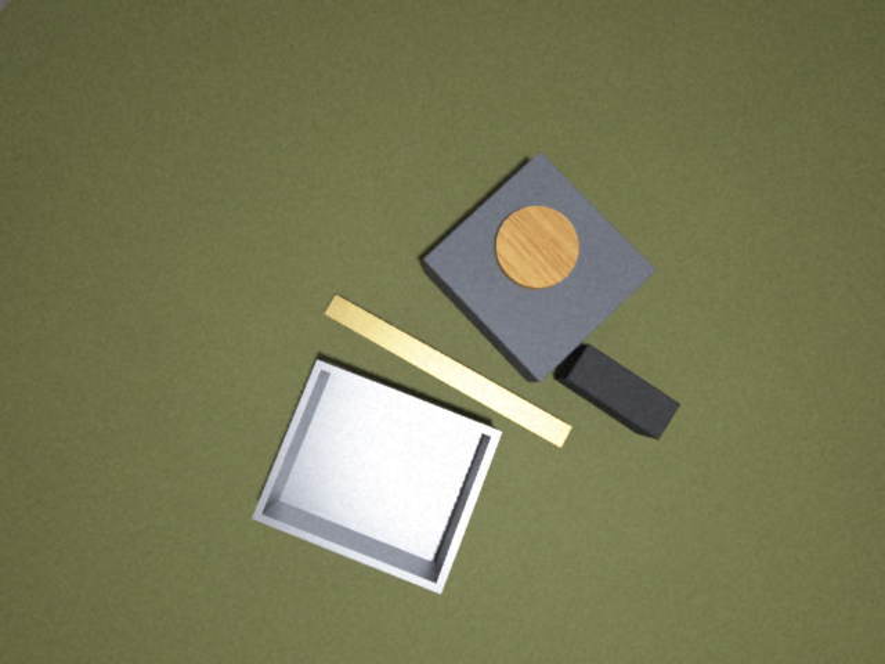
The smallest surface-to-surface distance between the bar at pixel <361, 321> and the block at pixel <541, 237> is 0.011 m.
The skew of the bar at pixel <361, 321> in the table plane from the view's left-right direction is 29 degrees.
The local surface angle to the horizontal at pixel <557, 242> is 0 degrees.
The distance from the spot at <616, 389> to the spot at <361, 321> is 0.147 m.
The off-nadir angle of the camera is 5 degrees.
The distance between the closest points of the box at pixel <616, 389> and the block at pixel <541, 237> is 0.004 m.
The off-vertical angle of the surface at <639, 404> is 90 degrees.
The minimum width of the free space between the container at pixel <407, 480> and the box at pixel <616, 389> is 0.046 m.
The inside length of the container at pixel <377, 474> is 0.098 m.
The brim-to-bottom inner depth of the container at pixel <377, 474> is 0.033 m.
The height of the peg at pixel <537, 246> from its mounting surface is 0.007 m.
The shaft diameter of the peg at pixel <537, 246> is 0.044 m.
